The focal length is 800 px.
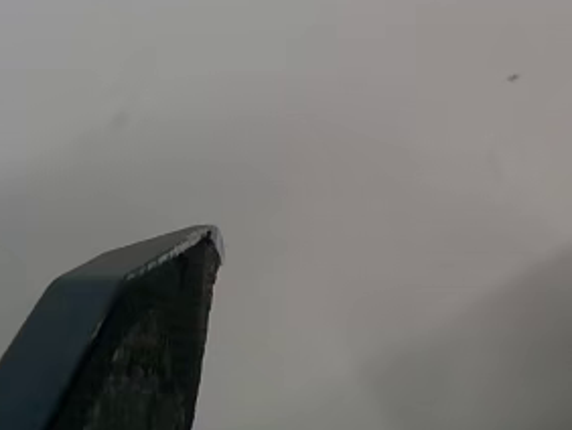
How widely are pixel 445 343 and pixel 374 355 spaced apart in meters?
0.012

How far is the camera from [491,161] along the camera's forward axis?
15.8cm

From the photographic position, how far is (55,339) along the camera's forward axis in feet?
0.234

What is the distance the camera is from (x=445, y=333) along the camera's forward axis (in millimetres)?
136

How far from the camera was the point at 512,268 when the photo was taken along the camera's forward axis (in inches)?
5.64

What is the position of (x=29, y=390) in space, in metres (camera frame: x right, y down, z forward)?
(-0.019, 0.013, 0.067)

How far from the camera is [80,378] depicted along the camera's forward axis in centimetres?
6.8

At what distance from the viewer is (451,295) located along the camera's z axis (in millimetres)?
141

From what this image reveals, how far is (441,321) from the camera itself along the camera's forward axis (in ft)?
0.453

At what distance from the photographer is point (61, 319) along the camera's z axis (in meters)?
0.074

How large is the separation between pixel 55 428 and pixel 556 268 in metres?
0.102

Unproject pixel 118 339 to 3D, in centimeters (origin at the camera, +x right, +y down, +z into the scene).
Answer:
(-1.4, 1.1, 7.5)

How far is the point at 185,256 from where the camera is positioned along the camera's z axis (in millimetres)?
97

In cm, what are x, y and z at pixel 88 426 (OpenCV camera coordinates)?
(-1.5, 1.7, 6.9)
